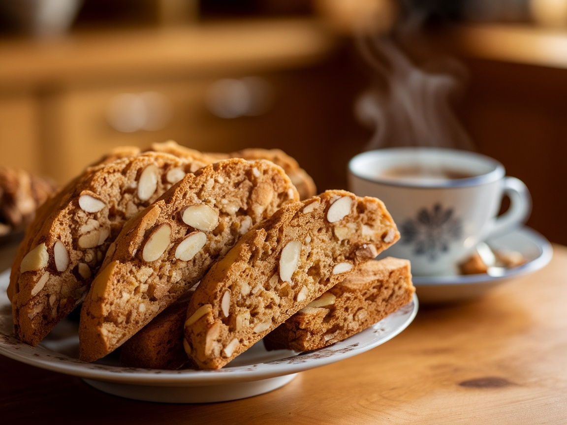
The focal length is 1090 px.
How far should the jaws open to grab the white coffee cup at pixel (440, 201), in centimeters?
The white coffee cup at pixel (440, 201) has a width of 10.7 cm.
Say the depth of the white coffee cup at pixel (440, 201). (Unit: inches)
The white coffee cup at pixel (440, 201) appears at a camera distance of 25.2 in.
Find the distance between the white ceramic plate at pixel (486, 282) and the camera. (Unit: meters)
The distance from the camera to the white ceramic plate at pixel (486, 282) is 0.596 m.
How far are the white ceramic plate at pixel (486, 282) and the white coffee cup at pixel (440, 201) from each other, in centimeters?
The 3D distance between the white ceramic plate at pixel (486, 282) and the white coffee cup at pixel (440, 201) comes to 6.5 cm.
